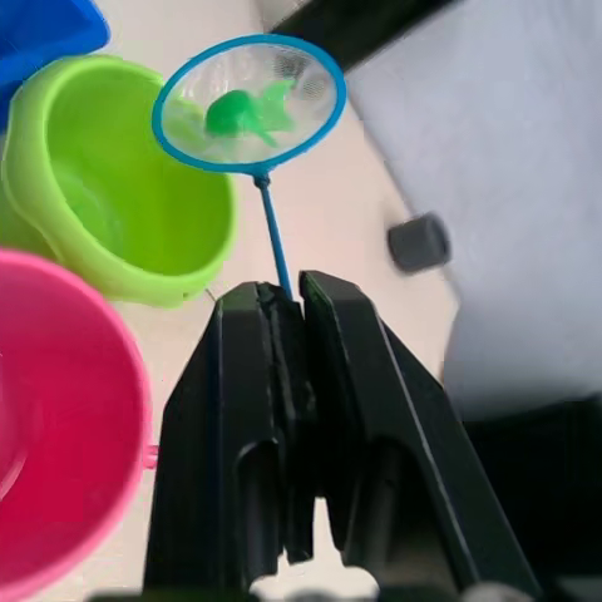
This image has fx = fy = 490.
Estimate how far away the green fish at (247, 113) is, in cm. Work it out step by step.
Physical span ≈ 3.1 cm
Edge pixels: (206, 113), (286, 113)
Apparent span = 286 − 206 = 80 px
Distance from the camera = focal length × physical span ÷ apparent span = 490 × 3.1 ÷ 80 = 19.0 cm
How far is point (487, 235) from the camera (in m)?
0.654
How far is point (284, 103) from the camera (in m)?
0.188
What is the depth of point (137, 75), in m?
0.225
